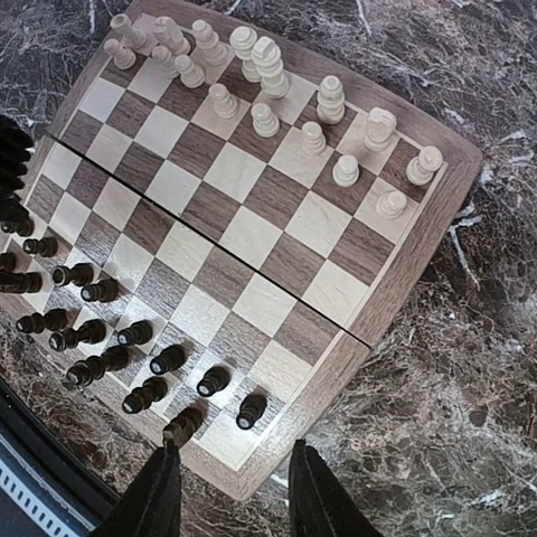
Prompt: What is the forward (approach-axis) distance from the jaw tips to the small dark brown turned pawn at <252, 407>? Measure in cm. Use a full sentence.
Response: The along-axis distance from the fingertips to the small dark brown turned pawn at <252, 407> works out to 10.3 cm.

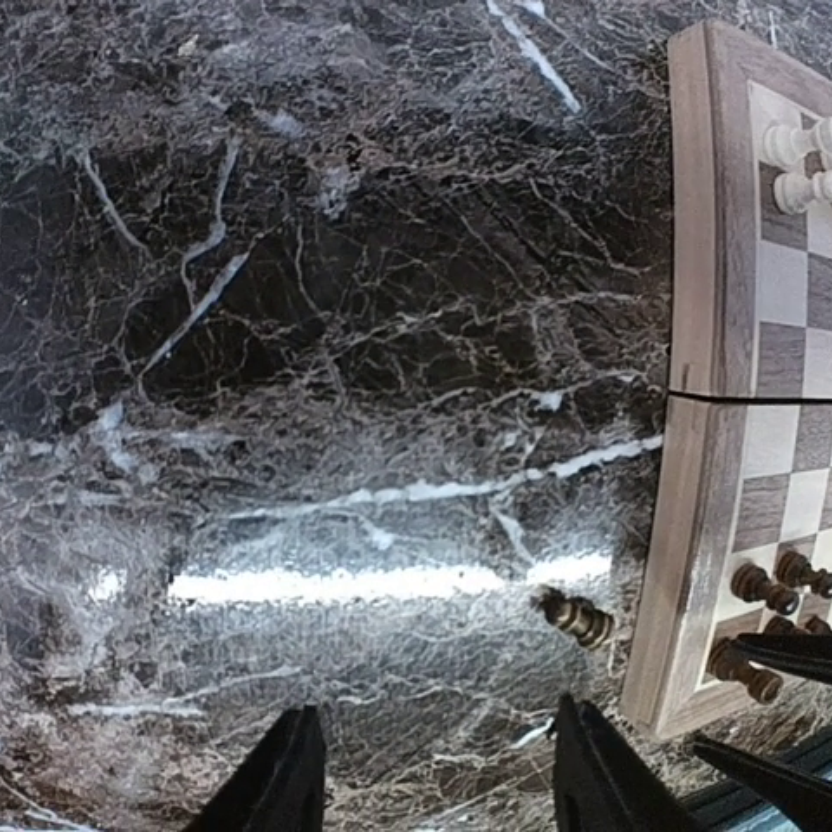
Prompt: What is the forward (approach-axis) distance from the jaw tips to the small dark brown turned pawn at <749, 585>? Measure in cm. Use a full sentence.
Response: The along-axis distance from the fingertips to the small dark brown turned pawn at <749, 585> works out to 9.5 cm.

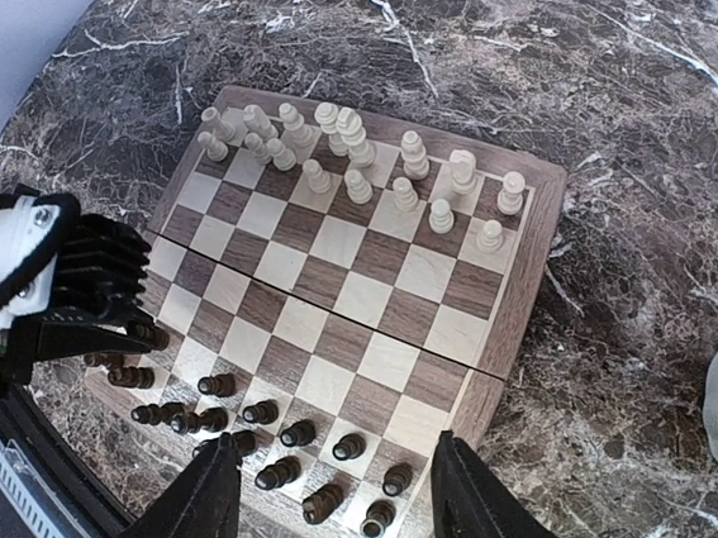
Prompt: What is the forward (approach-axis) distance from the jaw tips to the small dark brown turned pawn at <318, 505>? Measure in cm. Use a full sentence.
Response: The along-axis distance from the fingertips to the small dark brown turned pawn at <318, 505> works out to 6.3 cm.

